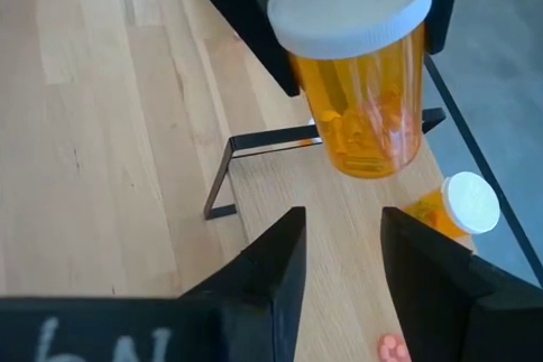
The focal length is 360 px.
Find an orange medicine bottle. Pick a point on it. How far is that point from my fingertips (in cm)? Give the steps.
Where the fingertips would meet: pixel (342, 230), depth: about 10.9 cm
Orange medicine bottle: pixel (458, 209), depth: about 25.5 cm
Ahead = object depth - fingertip depth = 25.5 - 10.9 = 14.6 cm
Right of the fingertips: about 9.6 cm
Down from the fingertips: about 1.0 cm
Total distance = sqrt(ahead^2 + right^2 + down^2) = sqrt(14.6^2 + 9.6^2 + 1.0^2) = 17.5 cm
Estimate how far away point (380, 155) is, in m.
0.131
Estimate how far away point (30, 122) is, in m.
0.375
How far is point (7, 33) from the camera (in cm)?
40.5
